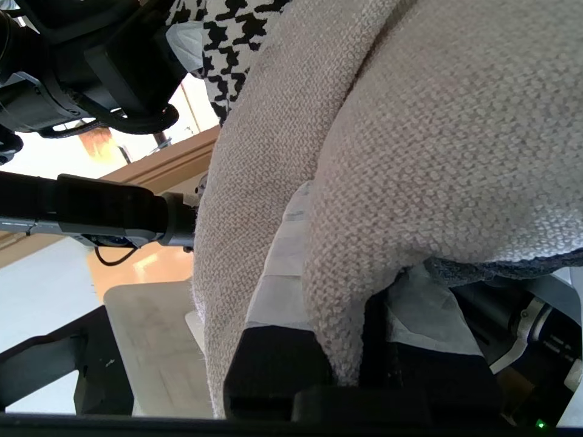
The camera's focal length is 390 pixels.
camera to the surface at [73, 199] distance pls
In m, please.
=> 0.520m
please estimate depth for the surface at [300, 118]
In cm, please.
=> 13.7cm
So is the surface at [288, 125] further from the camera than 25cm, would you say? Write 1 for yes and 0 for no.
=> 0
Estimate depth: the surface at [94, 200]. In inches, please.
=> 21.2in
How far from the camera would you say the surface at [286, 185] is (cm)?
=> 14.3cm
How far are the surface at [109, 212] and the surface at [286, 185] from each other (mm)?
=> 478mm
